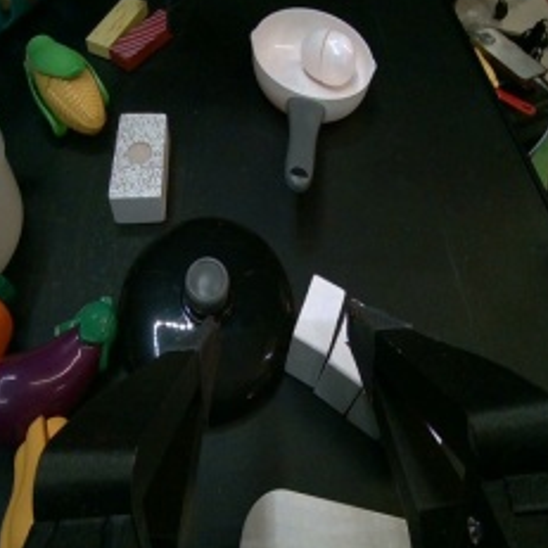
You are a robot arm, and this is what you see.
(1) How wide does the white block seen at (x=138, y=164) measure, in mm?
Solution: Around 39 mm
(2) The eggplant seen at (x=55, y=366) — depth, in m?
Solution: Around 0.186 m
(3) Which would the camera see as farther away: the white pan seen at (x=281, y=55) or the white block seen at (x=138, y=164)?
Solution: The white pan
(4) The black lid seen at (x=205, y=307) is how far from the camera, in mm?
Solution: Around 214 mm
